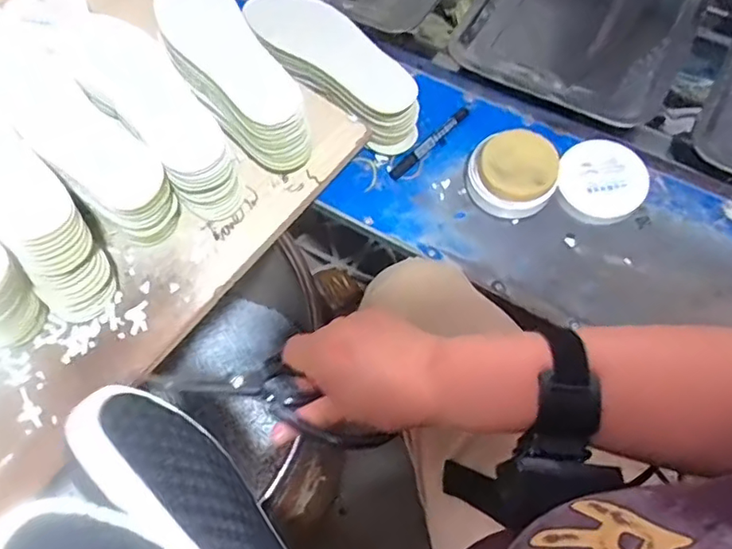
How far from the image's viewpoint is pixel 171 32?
0.654 meters

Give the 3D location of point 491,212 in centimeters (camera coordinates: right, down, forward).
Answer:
(15.3, -7.6, 70.8)

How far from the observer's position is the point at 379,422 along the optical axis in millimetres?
377

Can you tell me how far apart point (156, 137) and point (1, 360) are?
0.895 feet

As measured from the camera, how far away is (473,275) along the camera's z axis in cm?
66.4

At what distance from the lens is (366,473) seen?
1101mm

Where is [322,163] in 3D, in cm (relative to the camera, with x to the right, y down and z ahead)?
(-5.2, -13.3, 68.4)

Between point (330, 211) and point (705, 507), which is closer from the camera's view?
point (705, 507)

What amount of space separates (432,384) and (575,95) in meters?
0.536

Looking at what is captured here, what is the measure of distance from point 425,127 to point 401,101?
3.91 inches

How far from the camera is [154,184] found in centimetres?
54.7

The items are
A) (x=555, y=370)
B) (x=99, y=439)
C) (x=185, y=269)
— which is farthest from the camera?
(x=185, y=269)

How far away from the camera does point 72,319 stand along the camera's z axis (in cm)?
58.9

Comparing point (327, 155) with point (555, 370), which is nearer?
point (555, 370)

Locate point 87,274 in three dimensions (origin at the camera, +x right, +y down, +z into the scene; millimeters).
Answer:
(-279, 0, 564)

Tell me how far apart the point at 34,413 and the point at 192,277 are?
0.660 ft

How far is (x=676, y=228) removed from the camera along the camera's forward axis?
71.4cm

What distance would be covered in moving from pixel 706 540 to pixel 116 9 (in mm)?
849

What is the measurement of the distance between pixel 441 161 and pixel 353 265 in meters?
0.456

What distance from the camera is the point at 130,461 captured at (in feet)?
1.048

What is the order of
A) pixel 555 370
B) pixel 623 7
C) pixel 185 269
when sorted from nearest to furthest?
pixel 555 370 → pixel 185 269 → pixel 623 7

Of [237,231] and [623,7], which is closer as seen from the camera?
[237,231]

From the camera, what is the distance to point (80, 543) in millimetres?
264
